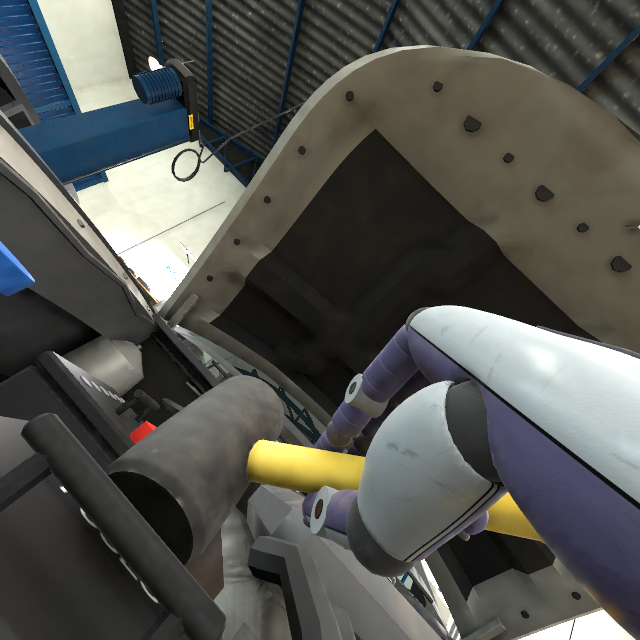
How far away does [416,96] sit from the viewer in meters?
0.70

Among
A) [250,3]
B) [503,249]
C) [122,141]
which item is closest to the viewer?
[503,249]

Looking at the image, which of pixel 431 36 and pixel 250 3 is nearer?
pixel 431 36

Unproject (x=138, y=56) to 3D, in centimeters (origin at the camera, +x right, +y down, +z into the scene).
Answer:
(-443.9, -644.5, 744.8)

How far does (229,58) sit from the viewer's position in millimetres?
6419

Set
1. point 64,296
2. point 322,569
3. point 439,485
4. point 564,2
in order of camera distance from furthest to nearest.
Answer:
point 564,2 → point 64,296 → point 322,569 → point 439,485

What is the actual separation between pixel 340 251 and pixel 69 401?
75.1 cm

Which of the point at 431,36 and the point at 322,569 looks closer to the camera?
the point at 322,569

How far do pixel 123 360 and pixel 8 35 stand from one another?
606.9 centimetres

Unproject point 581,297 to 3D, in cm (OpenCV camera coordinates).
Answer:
(62.2, -5.4, 72.5)

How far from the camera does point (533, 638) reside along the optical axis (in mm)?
5528

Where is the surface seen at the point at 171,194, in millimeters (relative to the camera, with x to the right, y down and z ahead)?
(-3318, -2804, 6804)

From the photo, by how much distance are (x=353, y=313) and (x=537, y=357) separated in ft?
2.92

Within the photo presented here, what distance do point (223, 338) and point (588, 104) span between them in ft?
3.59

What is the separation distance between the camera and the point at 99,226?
603.6cm

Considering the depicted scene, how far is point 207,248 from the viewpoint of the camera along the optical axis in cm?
101.3

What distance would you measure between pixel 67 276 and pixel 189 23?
8.62m

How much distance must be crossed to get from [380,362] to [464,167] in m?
0.77

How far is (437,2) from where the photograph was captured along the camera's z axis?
4210 mm

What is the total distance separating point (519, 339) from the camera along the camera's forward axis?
0.245 feet

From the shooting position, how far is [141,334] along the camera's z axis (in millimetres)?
949

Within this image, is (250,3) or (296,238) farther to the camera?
(250,3)

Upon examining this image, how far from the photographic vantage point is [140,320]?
87.9cm
